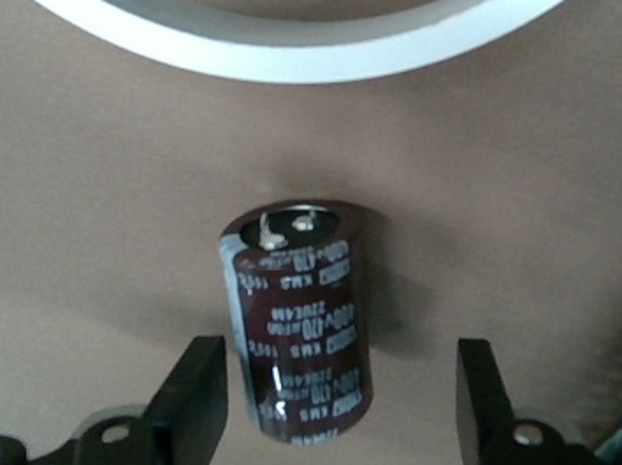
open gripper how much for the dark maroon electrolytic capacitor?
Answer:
Roughly 28 mm.
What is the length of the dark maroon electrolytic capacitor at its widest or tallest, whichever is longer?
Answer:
Roughly 52 mm.
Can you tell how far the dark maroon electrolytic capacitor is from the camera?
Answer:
Roughly 137 mm.
